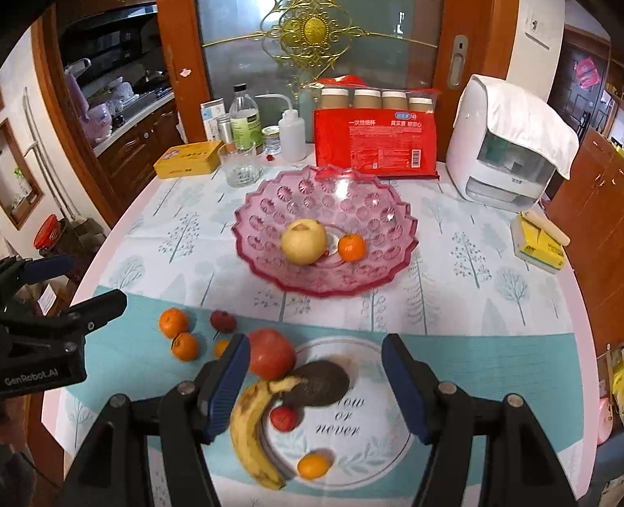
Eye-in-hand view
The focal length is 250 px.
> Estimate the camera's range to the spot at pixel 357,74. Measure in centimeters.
51.6 centimeters
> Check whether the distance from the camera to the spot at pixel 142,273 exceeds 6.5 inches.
yes
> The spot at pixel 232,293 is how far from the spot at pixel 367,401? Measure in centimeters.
24.8 centimeters
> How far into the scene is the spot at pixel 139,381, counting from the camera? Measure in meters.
0.272 meters
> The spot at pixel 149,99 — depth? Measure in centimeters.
119.4 centimeters
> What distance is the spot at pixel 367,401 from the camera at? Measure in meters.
0.267 meters
